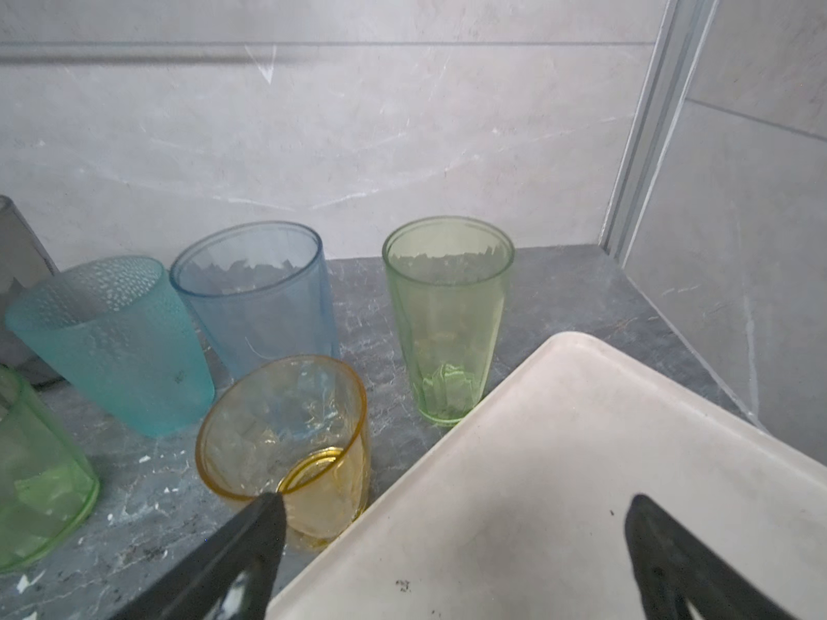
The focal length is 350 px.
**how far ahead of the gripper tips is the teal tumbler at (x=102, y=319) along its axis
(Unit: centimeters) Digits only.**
11.7

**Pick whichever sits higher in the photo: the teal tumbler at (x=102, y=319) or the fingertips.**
the teal tumbler at (x=102, y=319)

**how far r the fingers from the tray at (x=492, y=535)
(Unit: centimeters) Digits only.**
15.7

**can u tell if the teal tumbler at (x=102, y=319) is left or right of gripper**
left

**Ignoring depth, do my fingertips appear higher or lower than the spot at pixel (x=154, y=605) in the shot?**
higher

